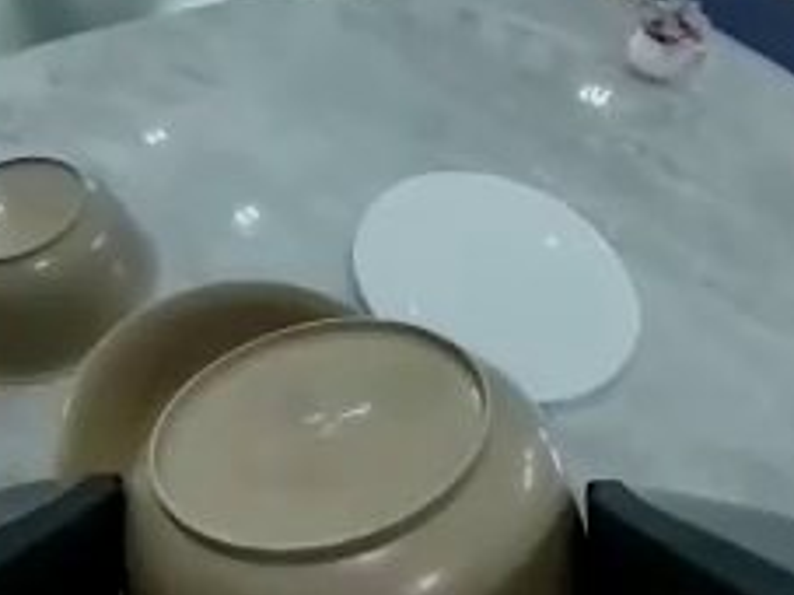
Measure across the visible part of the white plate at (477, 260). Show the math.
True size ~ 15.3 cm
Edge pixels: (374, 206), (632, 346)
Size in pixels = sqrt((632 - 374)**2 + (346 - 206)**2) = 294 px
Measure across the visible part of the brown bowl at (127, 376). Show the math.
True size ~ 9.3 cm
Edge pixels: (60, 441), (287, 284)
Size in pixels = sqrt((287 - 60)**2 + (441 - 284)**2) = 276 px
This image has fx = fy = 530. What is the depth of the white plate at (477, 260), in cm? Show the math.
Depth = focal length * true size / size in pixels = 530 * 15.3 / 294 = 27.6 cm
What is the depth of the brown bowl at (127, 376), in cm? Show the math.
Depth = focal length * true size / size in pixels = 530 * 9.3 / 276 = 17.9 cm
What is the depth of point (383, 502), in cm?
7.0
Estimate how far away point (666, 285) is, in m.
0.288
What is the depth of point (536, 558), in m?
0.067
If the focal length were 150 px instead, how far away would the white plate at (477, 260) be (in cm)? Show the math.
Depth = focal length * true size / size in pixels = 150 * 15.3 / 294 = 7.8 cm
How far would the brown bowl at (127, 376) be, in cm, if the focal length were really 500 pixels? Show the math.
Depth = focal length * true size / size in pixels = 500 * 9.3 / 276 = 16.8 cm
